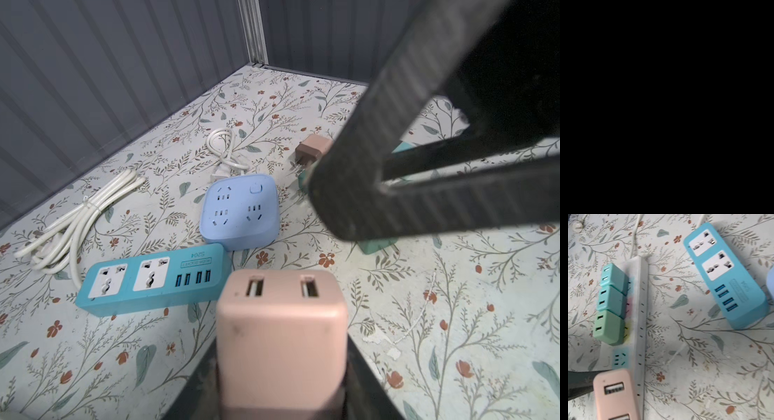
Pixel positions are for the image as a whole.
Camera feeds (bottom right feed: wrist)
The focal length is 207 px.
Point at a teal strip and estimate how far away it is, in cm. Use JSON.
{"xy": [726, 278], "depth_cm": 26.7}
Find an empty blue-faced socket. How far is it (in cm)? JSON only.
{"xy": [620, 356], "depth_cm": 32.7}
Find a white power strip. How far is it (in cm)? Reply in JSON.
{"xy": [641, 313], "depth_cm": 34.9}
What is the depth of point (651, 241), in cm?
43.1
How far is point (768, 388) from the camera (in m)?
0.23
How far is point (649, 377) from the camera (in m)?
0.32
